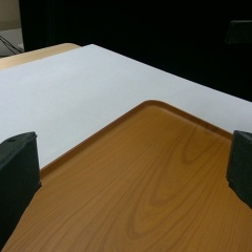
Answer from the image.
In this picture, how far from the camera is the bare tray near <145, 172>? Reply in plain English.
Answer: 29.8 centimeters from the camera.
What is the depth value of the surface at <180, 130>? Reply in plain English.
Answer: Roughly 38.9 centimeters from the viewpoint.
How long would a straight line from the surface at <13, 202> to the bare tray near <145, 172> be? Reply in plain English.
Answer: Looks like 23.6 centimeters.
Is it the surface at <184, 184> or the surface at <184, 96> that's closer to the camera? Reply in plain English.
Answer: The surface at <184, 184>.
